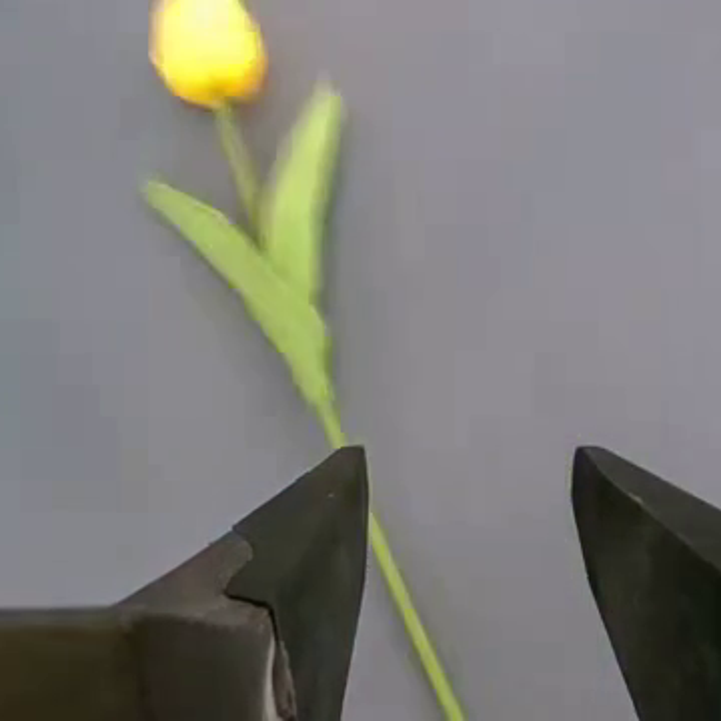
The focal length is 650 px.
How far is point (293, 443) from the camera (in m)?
0.205
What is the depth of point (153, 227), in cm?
22.9
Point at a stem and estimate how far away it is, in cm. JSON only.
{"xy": [331, 421], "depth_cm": 20.6}
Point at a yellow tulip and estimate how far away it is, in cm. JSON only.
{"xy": [207, 39], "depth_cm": 22.2}
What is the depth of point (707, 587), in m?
0.066
